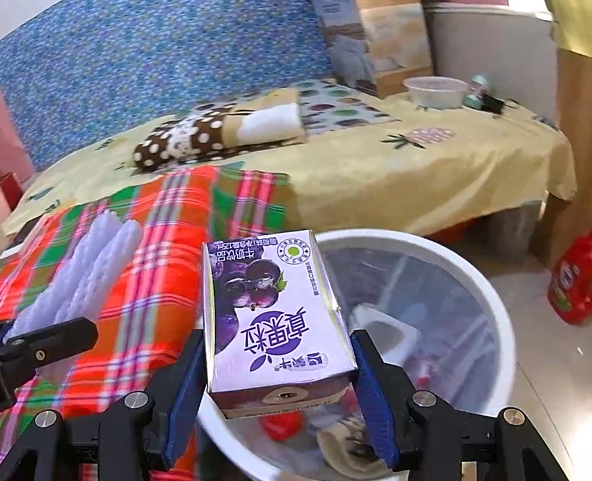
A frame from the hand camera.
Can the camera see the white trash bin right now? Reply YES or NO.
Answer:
YES.
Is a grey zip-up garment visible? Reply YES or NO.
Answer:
NO.
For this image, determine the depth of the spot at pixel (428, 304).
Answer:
About 29.1 cm.
